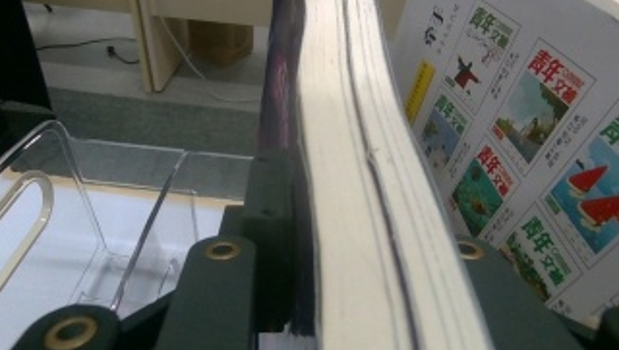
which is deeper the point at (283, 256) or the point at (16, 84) The point at (16, 84).
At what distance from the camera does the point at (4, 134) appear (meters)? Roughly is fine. 1.3 m.
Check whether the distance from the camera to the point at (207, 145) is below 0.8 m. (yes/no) No.
